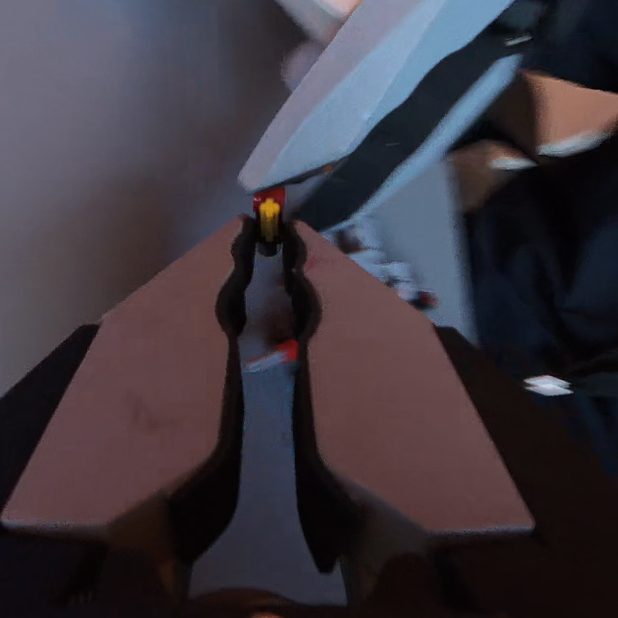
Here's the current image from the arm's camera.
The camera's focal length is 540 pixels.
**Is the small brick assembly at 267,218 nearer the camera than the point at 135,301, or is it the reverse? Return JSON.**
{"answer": "point at 135,301"}

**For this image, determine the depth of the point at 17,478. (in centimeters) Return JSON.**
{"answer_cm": 6.8}

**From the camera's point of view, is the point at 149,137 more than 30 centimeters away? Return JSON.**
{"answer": false}

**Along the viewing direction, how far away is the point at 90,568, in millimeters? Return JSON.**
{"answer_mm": 61}

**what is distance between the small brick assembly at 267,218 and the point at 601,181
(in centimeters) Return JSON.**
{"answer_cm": 32.2}

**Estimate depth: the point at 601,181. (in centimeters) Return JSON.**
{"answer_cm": 37.3}

